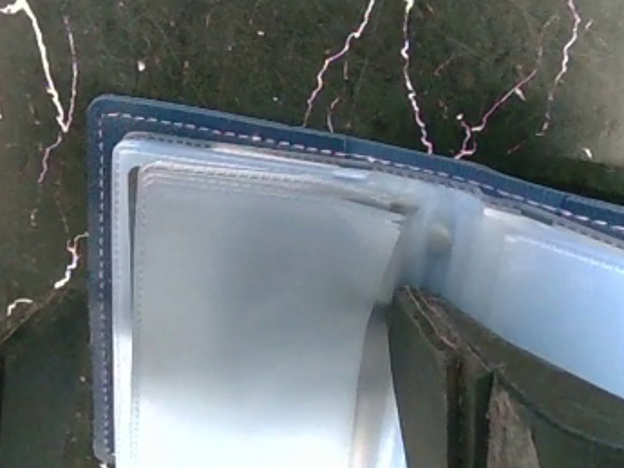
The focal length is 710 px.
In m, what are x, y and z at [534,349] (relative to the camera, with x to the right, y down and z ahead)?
(0.042, 0.022, 0.138)

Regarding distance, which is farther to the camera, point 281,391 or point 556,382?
point 281,391

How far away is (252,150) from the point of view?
0.484 feet

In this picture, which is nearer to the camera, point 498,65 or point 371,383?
point 498,65

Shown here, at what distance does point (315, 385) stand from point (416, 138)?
5.8 centimetres

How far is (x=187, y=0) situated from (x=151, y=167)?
34 millimetres

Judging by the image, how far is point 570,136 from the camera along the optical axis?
13.3 cm

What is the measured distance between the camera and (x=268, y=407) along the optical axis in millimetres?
160

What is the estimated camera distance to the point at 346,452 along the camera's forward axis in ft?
0.536

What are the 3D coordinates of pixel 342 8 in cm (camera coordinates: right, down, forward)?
(0.6, -4.3, 13.5)

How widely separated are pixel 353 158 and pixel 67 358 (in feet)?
0.224

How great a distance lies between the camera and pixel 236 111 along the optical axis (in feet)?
0.489

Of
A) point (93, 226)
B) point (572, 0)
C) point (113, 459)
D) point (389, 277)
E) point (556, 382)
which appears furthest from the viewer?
point (113, 459)

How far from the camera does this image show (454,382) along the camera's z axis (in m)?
0.103

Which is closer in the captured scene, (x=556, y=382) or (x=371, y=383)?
(x=556, y=382)

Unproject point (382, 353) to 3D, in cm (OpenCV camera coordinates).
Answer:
(1.5, 2.5, 15.2)

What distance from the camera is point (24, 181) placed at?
0.563ft

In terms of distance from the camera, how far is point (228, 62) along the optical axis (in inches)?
5.70

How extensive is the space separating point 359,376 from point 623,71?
7.9cm

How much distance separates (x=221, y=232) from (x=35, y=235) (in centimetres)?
6.2

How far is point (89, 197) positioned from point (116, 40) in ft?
0.129

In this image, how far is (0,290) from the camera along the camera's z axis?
0.189 m

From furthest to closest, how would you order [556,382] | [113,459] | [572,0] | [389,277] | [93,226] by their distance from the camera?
[113,459]
[93,226]
[389,277]
[572,0]
[556,382]
